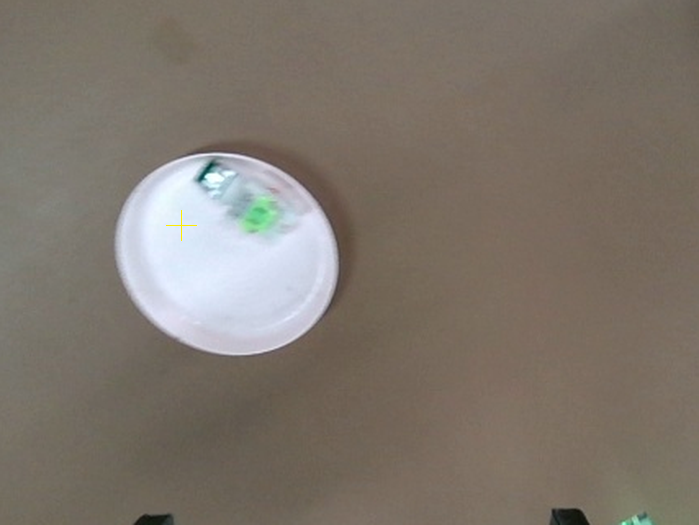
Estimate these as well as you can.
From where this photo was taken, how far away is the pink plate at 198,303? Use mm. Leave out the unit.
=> 587
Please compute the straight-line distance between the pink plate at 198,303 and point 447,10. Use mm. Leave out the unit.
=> 328
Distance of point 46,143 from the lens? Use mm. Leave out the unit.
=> 546
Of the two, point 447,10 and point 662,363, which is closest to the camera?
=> point 447,10
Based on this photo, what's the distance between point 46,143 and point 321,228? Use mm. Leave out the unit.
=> 235
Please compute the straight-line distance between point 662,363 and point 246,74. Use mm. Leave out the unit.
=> 458
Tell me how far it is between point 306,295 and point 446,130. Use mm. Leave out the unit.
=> 189
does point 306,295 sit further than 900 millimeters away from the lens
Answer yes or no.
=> No.
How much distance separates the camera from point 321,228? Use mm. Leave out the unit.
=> 545
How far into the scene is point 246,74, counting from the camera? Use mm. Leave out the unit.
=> 513
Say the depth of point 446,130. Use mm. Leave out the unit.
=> 518
